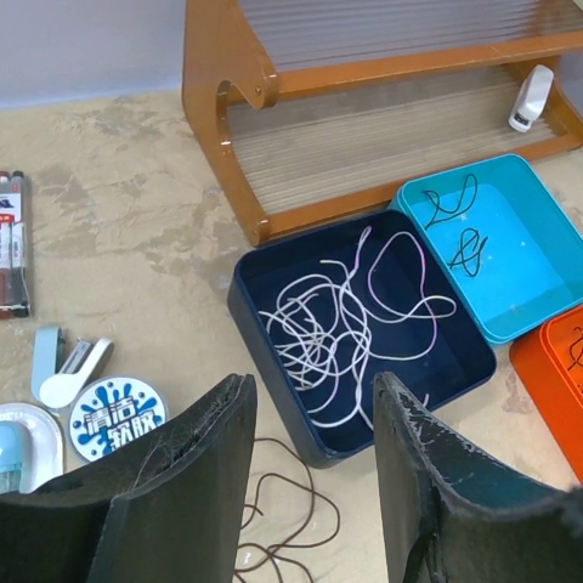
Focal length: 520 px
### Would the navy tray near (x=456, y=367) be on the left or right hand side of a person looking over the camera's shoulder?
Right

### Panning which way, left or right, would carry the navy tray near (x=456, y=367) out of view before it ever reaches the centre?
Left

